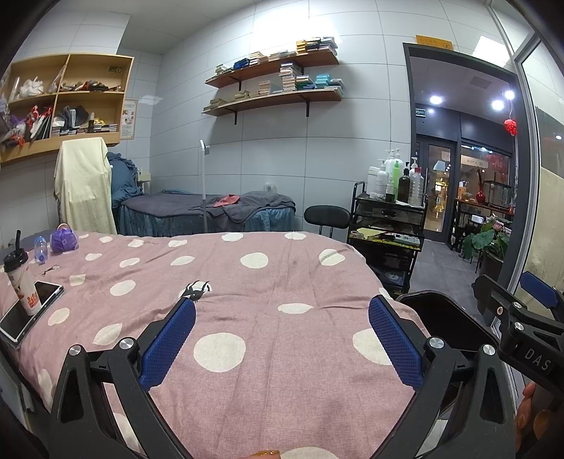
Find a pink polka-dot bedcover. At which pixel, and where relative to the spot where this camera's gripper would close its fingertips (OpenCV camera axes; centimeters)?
[268, 353], offset (-1.8, 10.3, 10.2)

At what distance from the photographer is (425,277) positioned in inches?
87.25

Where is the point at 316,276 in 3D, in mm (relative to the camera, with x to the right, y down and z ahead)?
(74, 88, 481)

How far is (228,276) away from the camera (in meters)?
0.453

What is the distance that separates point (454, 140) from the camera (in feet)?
9.785

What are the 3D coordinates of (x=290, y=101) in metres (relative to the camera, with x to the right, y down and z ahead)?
(0.054, -1.006, 1.386)

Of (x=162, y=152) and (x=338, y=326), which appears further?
(x=162, y=152)

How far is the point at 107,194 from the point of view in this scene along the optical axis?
3.783 ft

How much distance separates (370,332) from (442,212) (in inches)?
179.22

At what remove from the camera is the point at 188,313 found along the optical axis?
101 mm

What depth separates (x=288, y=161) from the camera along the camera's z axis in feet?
5.118

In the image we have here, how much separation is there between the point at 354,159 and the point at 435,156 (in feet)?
11.311

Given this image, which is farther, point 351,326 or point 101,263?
point 101,263

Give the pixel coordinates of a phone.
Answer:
(14, 323)

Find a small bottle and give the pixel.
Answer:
(41, 249)

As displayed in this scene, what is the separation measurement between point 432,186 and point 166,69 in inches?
199.38

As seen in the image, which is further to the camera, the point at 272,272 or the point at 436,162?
the point at 436,162

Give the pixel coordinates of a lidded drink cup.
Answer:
(22, 286)

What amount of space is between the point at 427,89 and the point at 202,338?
4.532 m

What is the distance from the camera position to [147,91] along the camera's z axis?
2.107 metres

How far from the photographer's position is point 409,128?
42.78 inches
